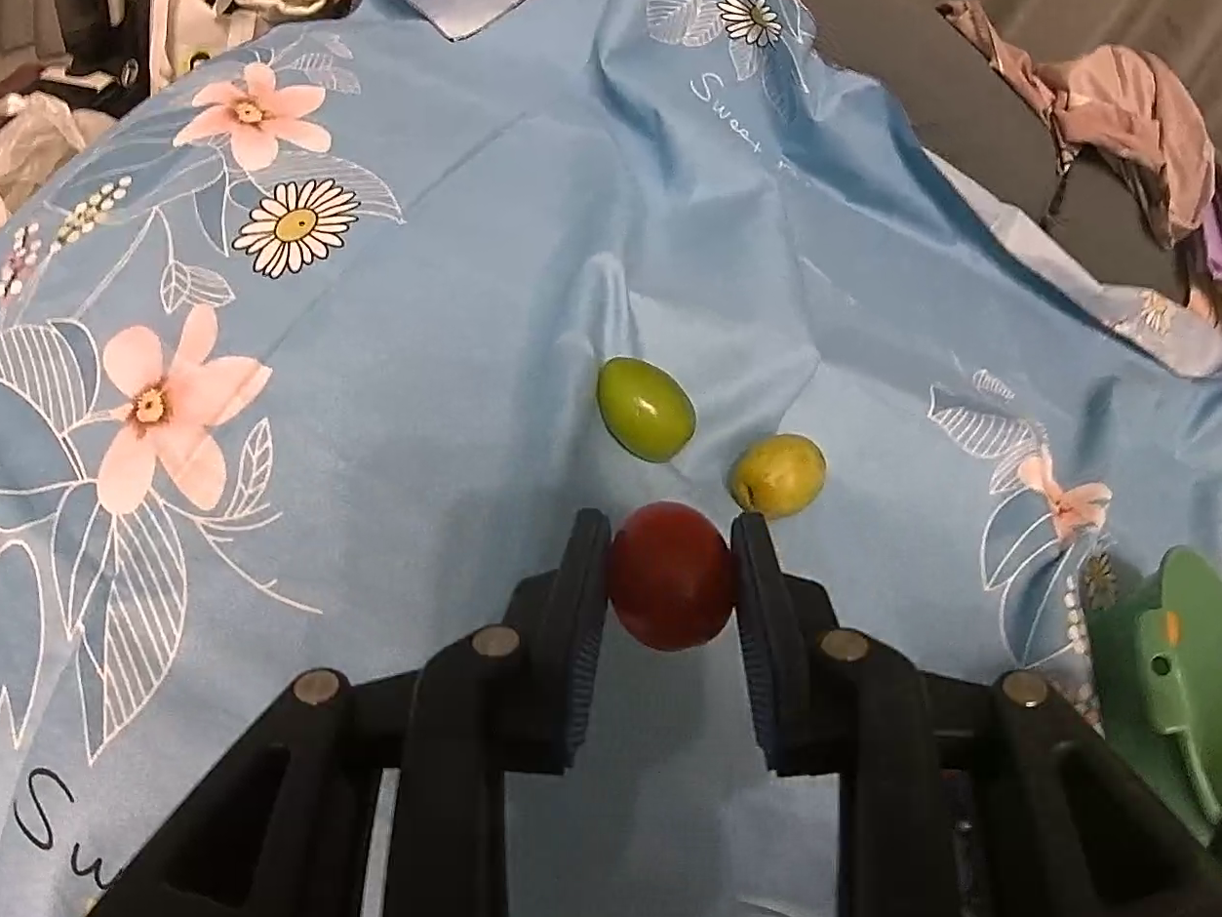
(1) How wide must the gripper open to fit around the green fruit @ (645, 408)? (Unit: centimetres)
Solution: ~4.7 centimetres.
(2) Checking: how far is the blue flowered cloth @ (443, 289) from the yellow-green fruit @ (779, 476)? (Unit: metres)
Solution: ~0.171 metres.
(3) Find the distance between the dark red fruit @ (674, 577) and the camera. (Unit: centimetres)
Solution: ~11.1 centimetres.
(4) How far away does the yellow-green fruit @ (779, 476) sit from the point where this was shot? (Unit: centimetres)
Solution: ~24.1 centimetres.
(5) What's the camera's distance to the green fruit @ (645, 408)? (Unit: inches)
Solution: ~9.3 inches.
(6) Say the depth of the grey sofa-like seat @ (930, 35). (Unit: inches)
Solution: ~19.6 inches.
